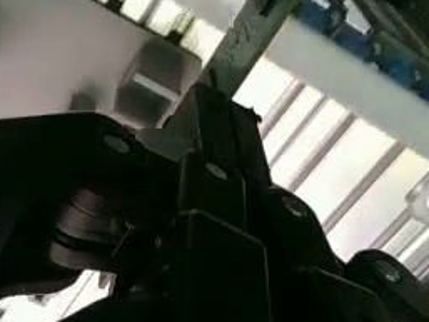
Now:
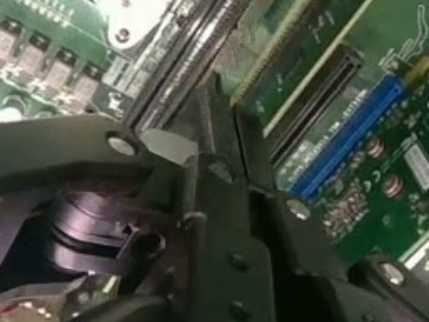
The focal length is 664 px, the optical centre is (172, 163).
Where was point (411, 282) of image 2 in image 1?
on the gripper
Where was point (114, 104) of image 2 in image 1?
out of view
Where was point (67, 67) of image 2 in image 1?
out of view
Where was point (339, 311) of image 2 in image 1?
on the gripper
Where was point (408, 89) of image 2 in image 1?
out of view
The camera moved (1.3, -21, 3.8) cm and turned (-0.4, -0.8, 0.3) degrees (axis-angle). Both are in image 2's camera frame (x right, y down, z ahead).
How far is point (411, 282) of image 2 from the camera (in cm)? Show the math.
In image 1: it moves with the camera, so can't triangulate
Depth ≈ 12.3 cm
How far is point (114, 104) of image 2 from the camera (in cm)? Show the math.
In image 1: out of view, so can't triangulate
Depth ≈ 23.6 cm
